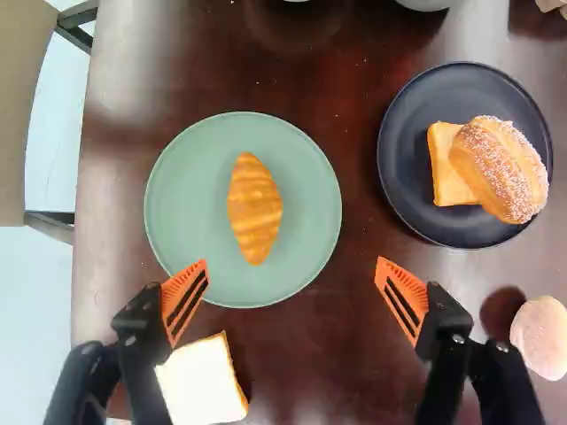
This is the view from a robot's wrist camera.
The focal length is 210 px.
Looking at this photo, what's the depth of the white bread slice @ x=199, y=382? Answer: Roughly 27.4 centimeters
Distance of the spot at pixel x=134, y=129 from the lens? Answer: Roughly 28.1 centimeters
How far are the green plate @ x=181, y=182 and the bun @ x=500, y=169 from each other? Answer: Roughly 37.2 centimeters
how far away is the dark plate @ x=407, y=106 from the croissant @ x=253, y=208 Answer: Roughly 24.6 centimeters
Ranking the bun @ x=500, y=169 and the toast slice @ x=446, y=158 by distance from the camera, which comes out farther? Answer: The toast slice
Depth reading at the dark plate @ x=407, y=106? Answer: Roughly 27.8 centimeters
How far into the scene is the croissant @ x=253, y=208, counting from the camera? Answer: Roughly 24.4 centimeters
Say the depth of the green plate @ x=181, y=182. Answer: Roughly 27.6 centimeters
